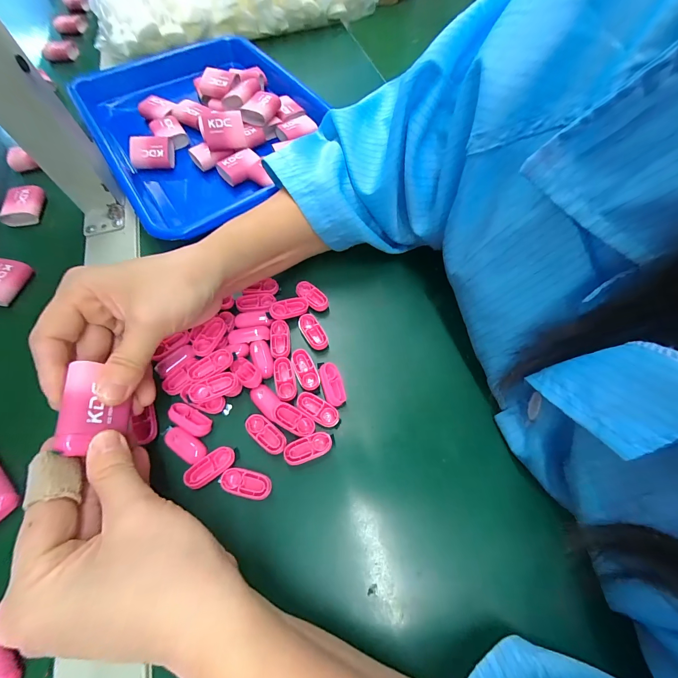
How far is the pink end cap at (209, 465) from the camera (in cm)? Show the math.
Edge pixels: (186, 485), (233, 450)
Physical size: about 4.1 cm
Size in the image = sqrt((233 - 186)^2 + (485 - 450)^2) = 59 px
Focal length: about 310 px
Depth = focal length * physical size / size in the image = 310 * 4.1 / 59 = 21.5 cm
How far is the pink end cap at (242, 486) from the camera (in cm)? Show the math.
Edge pixels: (220, 477), (271, 491)
Physical size: about 3.6 cm
Size in the image = sqrt((271 - 220)^2 + (491 - 477)^2) = 53 px
Depth = focal length * physical size / size in the image = 310 * 3.6 / 53 = 21.1 cm
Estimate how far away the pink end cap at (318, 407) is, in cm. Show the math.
Edge pixels: (298, 396), (338, 424)
Physical size: about 3.7 cm
Size in the image = sqrt((338 - 298)^2 + (424 - 396)^2) = 49 px
Depth = focal length * physical size / size in the image = 310 * 3.7 / 49 = 23.4 cm
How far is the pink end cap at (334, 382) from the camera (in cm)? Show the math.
Edge pixels: (326, 362), (339, 407)
Physical size: about 3.6 cm
Size in the image = sqrt((339 - 326)^2 + (407 - 362)^2) = 47 px
Depth = focal length * physical size / size in the image = 310 * 3.6 / 47 = 23.7 cm
